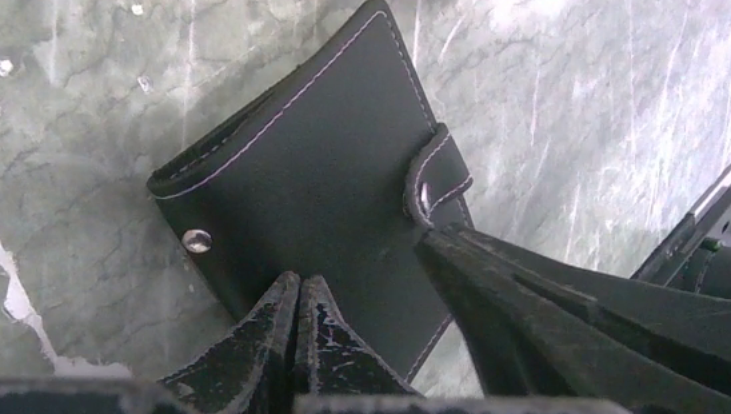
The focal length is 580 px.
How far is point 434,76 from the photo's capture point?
0.619ft

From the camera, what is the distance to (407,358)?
0.599 feet

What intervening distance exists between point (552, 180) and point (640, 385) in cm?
16.3

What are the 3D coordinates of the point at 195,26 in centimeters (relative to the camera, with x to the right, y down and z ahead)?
(-3.8, -4.0, 12.7)

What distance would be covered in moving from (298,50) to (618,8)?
0.191 meters

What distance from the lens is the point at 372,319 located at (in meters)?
0.166

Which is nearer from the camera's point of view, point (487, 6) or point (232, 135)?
point (232, 135)

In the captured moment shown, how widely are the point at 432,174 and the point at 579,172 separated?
133 mm

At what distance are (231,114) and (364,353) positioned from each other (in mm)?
72

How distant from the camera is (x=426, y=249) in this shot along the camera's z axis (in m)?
0.162

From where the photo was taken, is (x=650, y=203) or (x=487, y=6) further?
(x=650, y=203)

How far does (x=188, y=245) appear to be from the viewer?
0.126m

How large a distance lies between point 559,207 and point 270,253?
0.172 m

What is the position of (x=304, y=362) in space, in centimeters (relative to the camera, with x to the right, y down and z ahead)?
(-0.9, 2.4, 8.7)

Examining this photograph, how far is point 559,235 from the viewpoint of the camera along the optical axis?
0.897 ft

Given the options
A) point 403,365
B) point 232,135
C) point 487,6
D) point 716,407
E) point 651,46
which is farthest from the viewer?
point 651,46

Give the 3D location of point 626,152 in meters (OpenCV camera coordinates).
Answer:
(0.136, -0.028, 0.311)

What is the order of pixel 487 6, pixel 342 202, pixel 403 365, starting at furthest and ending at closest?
pixel 487 6 > pixel 403 365 > pixel 342 202

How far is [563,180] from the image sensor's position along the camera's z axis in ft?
0.874

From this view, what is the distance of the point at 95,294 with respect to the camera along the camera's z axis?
0.121 metres

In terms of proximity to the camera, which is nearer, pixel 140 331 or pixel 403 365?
pixel 140 331

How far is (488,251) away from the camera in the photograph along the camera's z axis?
0.484 feet

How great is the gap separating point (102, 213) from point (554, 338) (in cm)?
9.8
